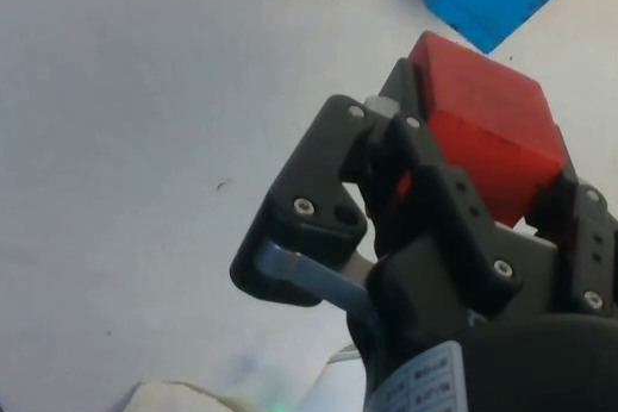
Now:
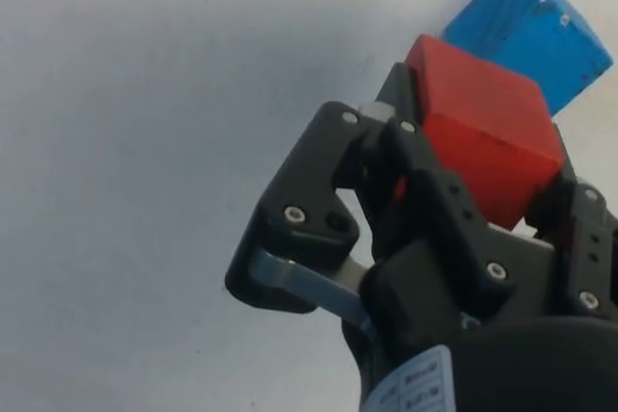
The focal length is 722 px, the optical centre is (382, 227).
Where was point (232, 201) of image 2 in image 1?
[221, 114]
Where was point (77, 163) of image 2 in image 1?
[81, 83]
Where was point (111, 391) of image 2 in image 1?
[116, 281]
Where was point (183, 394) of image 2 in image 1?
[181, 282]
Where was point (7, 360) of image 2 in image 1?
[21, 257]
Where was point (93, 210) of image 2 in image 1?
[96, 124]
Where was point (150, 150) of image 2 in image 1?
[146, 70]
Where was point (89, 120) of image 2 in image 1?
[90, 44]
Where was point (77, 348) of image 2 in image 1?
[85, 245]
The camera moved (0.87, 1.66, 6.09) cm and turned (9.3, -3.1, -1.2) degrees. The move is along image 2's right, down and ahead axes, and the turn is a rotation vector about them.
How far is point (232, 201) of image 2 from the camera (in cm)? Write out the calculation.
In image 1: (221, 114)
Lens distortion: small
Corrected for the turn = (221, 114) rotated by (-9.3, 3.1, 1.2) degrees = (264, 230)
Shift in x = 264 - 232 = 32 px
Pixels from centre = 264 - 382 = -118 px
Depth = (focal length × move right - pixels from centre × move ahead) / shift = (722 × 0.87 - (-118) × 6.09) / 32 = (628.14 - (-718.62)) / 32 = 1346.76 / 32 = 42.1 cm
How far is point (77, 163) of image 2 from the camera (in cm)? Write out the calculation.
In image 1: (81, 83)
Lens distortion: small
Corrected for the turn = (81, 83) rotated by (-9.3, 3.1, 1.2) degrees = (133, 198)
Shift in x = 133 - 77 = 56 px
Pixels from centre = 133 - 382 = -249 px
Depth = (focal length × move right - pixels from centre × move ahead) / shift = (722 × 0.87 - (-249) × 6.09) / 56 = (628.14 - (-1516.41)) / 56 = 2144.55 / 56 = 38.3 cm
